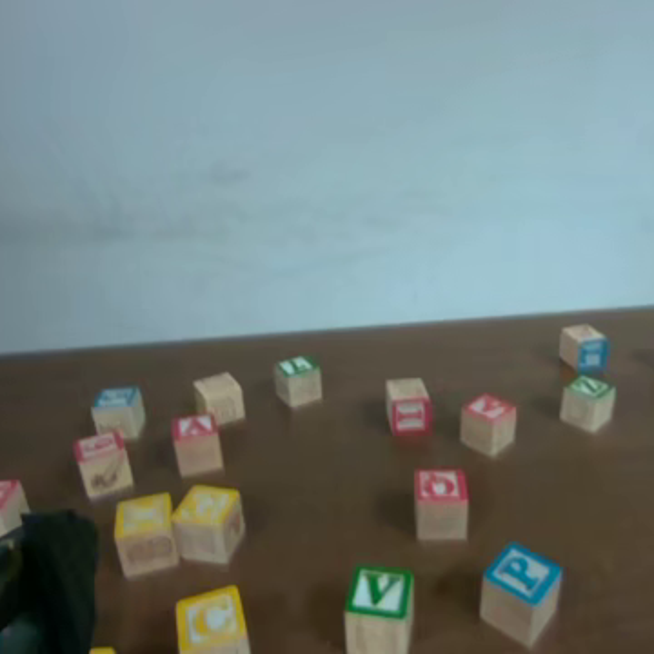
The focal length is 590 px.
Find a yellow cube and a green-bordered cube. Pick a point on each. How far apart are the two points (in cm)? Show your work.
Yellow cube: at (209, 614), depth ≈ 28.1 cm
Green-bordered cube: at (378, 607), depth ≈ 28.4 cm
Difference in the image plane ≈ 8.1 cm
Depth difference = 28.4 - 28.1 = 0.3 cm
Straight-line distance = √(difference in the image plane² + depth difference²) = √(8.1² + 0.3²) = 8.1 cm
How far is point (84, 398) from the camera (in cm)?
52.4
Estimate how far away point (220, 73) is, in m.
0.53
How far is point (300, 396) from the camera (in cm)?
50.6
